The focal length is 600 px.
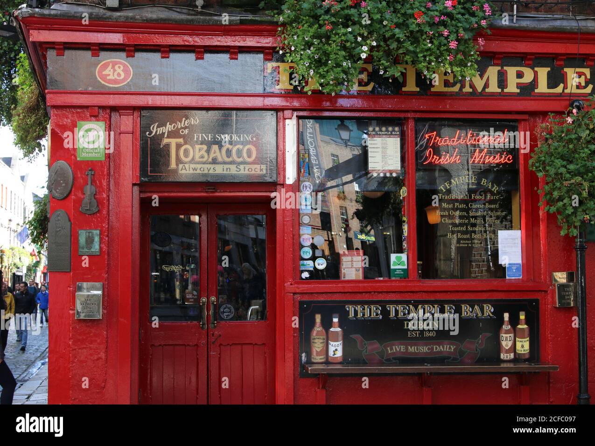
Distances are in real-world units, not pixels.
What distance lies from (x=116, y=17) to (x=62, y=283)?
3.00 meters

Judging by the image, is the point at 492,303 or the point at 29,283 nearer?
the point at 492,303

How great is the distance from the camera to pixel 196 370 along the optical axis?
23.1 feet

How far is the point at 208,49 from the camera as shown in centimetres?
681

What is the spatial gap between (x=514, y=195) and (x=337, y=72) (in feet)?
8.99

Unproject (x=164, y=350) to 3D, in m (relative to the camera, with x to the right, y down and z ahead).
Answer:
(-1.57, 1.50, 7.03)

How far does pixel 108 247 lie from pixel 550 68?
221 inches

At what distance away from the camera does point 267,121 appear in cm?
691

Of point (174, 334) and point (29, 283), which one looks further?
point (29, 283)

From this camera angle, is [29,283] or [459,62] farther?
[29,283]

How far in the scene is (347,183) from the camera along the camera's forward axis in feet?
23.1

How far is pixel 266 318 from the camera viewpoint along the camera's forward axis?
7.14 metres

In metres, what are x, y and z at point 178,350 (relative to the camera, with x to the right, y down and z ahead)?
(-1.41, 1.51, 7.04)

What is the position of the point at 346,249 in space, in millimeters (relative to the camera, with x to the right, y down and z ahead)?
(579, 309, 6974)

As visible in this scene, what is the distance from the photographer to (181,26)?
6.70 m

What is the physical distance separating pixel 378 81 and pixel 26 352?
11780mm

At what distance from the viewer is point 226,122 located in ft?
22.6

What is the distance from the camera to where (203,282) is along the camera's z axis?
281 inches

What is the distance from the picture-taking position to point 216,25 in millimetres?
6716

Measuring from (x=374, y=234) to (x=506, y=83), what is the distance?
2397 millimetres

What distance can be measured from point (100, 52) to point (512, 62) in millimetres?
4796
